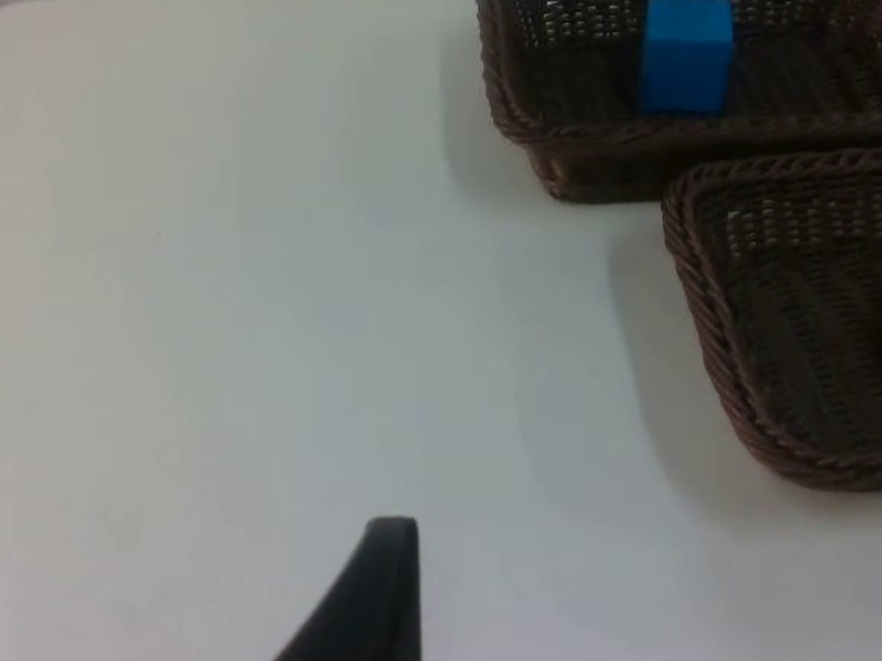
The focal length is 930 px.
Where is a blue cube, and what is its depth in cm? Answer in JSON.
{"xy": [686, 52], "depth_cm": 55.3}
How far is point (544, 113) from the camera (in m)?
0.59
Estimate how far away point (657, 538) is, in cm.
42.3
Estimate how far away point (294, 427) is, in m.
0.47
